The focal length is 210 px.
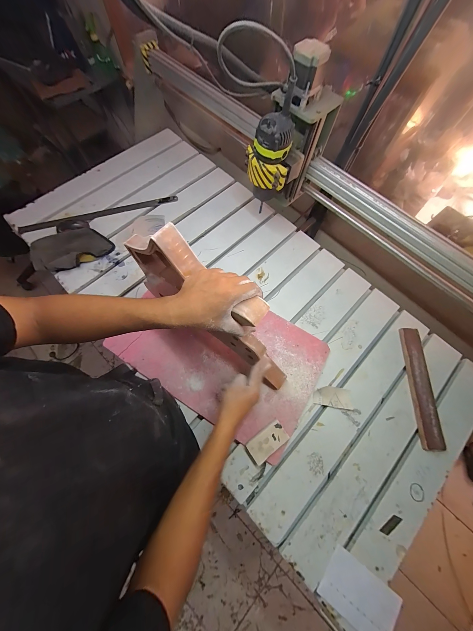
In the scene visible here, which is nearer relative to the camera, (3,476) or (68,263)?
(3,476)

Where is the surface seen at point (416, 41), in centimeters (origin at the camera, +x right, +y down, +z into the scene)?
(32.9, -50.0, 38.2)

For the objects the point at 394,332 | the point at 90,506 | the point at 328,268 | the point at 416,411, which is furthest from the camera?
the point at 328,268

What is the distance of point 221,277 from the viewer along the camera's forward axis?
12.39 inches

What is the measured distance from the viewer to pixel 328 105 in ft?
1.417

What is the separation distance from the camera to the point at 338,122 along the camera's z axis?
803 mm

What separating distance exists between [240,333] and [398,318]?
0.553m

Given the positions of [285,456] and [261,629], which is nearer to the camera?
[285,456]

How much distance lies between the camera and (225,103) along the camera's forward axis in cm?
60.1

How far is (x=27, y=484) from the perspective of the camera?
0.572ft

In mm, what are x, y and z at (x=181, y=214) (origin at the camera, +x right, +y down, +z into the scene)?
(-194, -359, 744)

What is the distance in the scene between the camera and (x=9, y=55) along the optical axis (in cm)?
112.9

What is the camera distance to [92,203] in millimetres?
707

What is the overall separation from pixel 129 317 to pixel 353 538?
0.656 meters

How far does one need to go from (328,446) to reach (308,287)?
17.06 inches

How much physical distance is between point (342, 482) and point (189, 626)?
119.1cm

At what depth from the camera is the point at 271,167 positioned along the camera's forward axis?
0.477m

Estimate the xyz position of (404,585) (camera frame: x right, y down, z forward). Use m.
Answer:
(0.840, 1.351, 1.047)

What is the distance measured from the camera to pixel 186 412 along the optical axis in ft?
1.746

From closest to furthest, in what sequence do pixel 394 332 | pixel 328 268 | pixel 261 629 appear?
pixel 394 332
pixel 328 268
pixel 261 629

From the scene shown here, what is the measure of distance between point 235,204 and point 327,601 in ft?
3.438

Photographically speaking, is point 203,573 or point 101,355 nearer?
point 203,573

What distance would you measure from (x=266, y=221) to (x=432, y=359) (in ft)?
2.146
